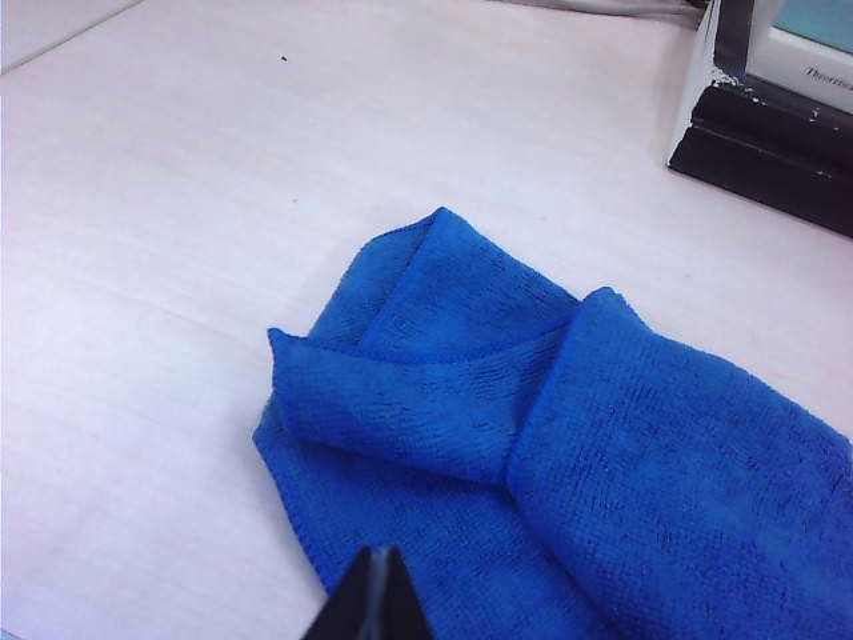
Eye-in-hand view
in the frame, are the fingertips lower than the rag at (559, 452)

Yes

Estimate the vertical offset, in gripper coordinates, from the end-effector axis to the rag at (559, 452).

47 millimetres down

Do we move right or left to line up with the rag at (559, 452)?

Right

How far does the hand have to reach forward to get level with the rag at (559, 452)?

72 millimetres

